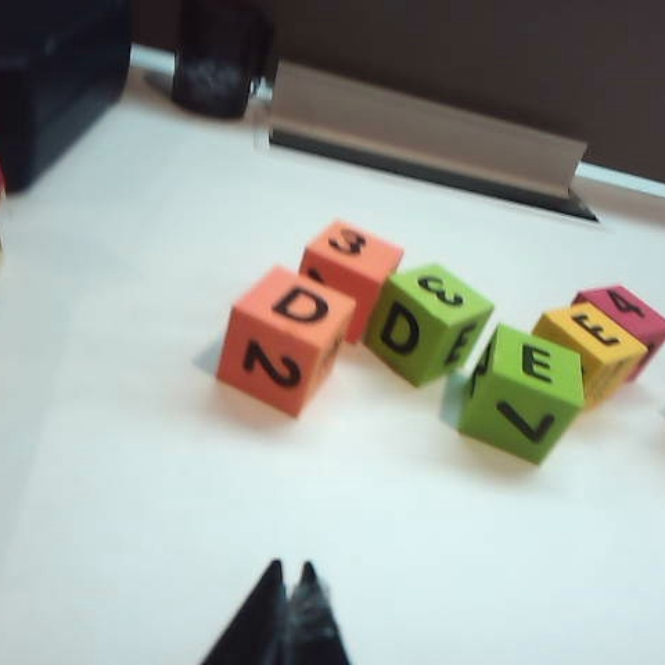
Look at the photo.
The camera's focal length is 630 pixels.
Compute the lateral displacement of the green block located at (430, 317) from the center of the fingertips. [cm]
5.2 to the right
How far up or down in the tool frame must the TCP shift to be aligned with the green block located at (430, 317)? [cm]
8.6 down
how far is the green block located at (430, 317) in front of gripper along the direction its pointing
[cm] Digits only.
25.3
